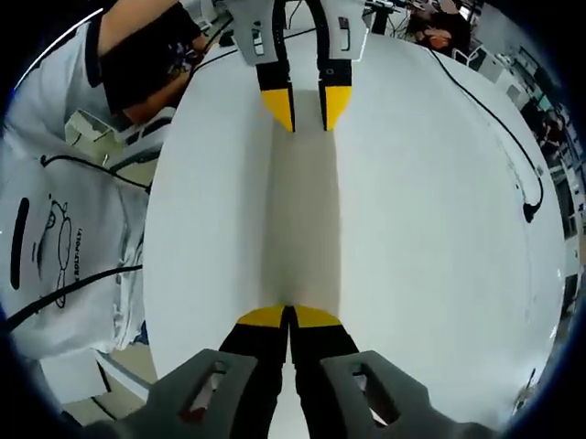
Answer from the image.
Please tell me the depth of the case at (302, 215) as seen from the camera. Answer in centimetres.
16.6 centimetres
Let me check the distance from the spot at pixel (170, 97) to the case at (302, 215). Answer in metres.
0.606 metres
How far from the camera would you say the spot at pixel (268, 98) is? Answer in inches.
5.2 inches
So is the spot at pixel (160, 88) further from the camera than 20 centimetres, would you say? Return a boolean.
True
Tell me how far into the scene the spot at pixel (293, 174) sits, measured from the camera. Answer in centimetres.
17.7 centimetres
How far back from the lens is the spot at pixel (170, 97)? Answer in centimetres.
43.1 centimetres
